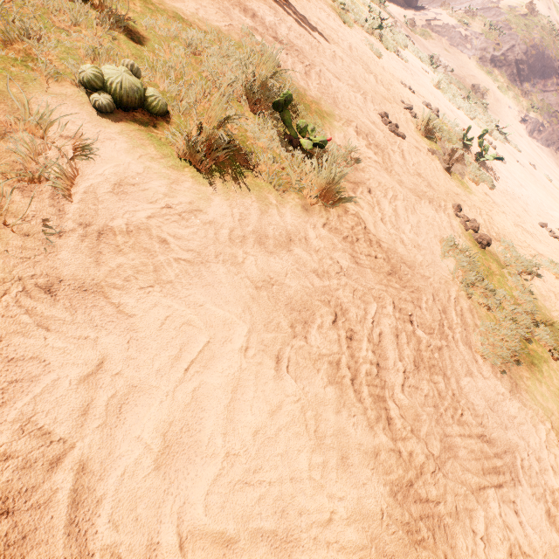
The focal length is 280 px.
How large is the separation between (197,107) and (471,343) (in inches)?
131

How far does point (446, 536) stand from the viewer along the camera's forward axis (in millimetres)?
1552

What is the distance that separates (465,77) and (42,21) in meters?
25.4

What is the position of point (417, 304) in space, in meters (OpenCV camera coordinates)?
(1.28, 0.23, 2.59)

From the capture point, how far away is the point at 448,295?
2926 mm

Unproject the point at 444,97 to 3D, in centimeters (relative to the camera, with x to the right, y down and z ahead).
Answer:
(648, -717, 1101)

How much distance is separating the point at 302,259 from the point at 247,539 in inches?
61.5

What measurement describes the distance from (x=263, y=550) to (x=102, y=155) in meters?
2.17

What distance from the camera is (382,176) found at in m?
3.74

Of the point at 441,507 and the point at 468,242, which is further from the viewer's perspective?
the point at 468,242

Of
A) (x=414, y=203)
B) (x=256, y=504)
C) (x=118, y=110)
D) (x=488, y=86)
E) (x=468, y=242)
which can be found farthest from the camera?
(x=488, y=86)

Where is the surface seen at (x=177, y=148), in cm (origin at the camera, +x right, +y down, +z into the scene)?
(-70, -90, 193)

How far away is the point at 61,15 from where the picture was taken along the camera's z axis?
7.05 feet

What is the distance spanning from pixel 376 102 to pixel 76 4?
4923 millimetres

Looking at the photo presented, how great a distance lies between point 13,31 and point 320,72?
407 cm

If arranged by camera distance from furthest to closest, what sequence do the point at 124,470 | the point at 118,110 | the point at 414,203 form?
the point at 414,203 > the point at 118,110 > the point at 124,470

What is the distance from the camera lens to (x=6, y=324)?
1071 mm

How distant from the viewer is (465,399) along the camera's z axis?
2197mm

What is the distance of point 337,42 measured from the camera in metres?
6.53

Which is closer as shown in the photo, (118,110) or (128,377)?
(128,377)

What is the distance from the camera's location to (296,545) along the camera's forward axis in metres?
1.19

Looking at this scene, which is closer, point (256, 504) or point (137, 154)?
point (256, 504)

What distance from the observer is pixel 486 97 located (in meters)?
20.0
